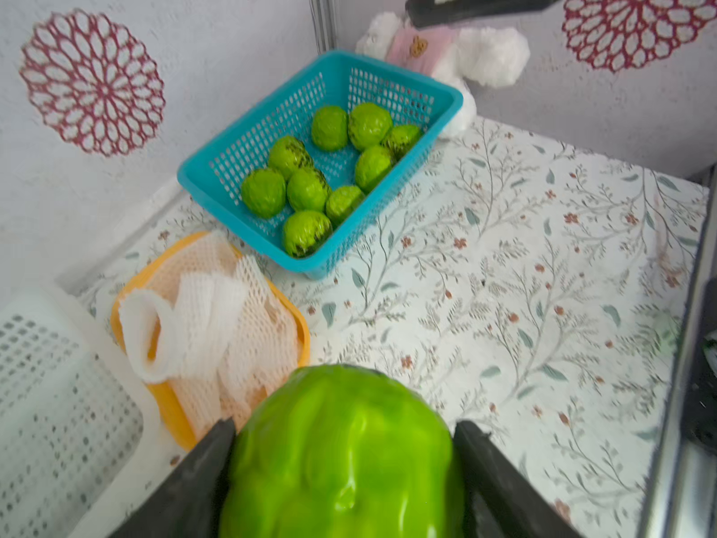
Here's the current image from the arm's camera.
The surface at <567, 181> sits deeper in the scene than the custard apple at <343, 462>, by 40.6 centimeters.
Comparing how far the surface at <58, 238> and the surface at <320, 410> are from the camera, the nearer is the surface at <320, 410>.
Seen from the camera, of the surface at <2, 388> and the surface at <94, 168> the further one is the surface at <94, 168>.
By my estimate, the surface at <560, 191> is 46.3 centimeters from the camera.
Between the custard apple at <343, 462> and the surface at <2, 388>, the distance is 50.5 centimeters.
